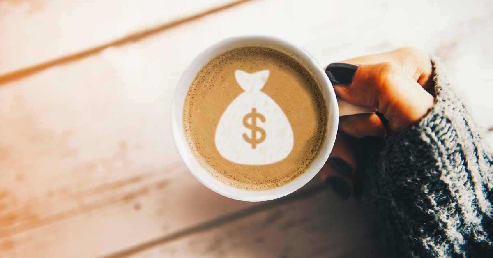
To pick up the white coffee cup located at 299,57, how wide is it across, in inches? Probably around 3.6 inches.
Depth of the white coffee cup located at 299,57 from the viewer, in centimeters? The white coffee cup located at 299,57 sits about 15.6 centimeters away.
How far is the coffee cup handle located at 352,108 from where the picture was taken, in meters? Estimated at 0.159 meters.
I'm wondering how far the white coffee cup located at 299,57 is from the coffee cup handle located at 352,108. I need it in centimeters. Roughly 4.1 centimeters.
